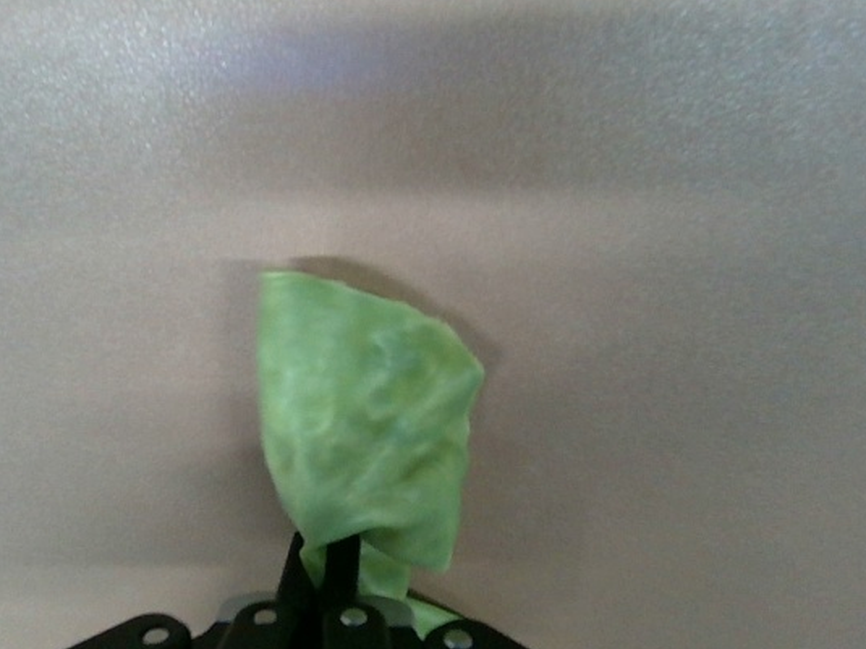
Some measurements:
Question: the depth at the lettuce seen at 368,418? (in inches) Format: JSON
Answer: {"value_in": 5.3}

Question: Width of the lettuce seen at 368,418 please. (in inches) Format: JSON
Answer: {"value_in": 1.9}

